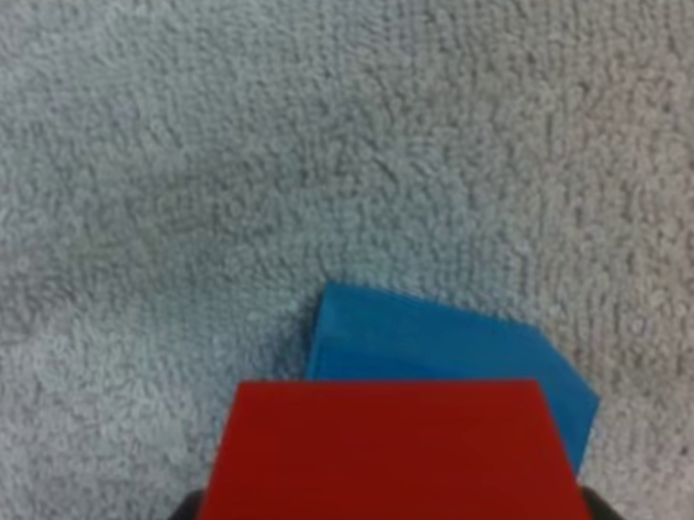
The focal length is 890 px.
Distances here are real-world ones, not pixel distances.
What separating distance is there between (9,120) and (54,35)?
16 mm

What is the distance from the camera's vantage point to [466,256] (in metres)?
0.16

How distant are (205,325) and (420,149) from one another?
1.98 inches

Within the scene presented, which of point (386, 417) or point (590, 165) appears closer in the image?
point (386, 417)

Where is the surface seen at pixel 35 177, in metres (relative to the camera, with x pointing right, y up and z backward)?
(-0.054, 0.014, -0.154)

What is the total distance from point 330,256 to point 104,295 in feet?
0.14

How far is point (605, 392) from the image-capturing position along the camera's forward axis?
17.1 centimetres

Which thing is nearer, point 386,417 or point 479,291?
point 386,417

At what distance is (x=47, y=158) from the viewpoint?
0.503ft

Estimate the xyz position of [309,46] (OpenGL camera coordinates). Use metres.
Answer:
(-0.006, 0.036, -0.151)

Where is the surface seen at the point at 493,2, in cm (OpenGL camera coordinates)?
(2.5, 4.3, -15.1)

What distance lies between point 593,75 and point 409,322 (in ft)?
0.18

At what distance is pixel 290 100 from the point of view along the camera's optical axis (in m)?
0.15

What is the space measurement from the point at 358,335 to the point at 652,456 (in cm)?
7.5

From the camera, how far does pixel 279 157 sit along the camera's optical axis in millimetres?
156

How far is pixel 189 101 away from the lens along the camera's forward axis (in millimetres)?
152

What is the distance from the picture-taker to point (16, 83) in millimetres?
150

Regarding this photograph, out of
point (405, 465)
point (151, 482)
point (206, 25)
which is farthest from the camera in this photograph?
point (151, 482)

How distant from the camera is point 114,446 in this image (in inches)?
6.59

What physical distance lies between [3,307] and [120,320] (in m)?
0.02

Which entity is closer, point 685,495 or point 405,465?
point 405,465

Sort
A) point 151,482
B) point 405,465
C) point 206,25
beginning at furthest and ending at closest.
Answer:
point 151,482
point 206,25
point 405,465

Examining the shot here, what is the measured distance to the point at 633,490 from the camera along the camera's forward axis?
0.18 meters
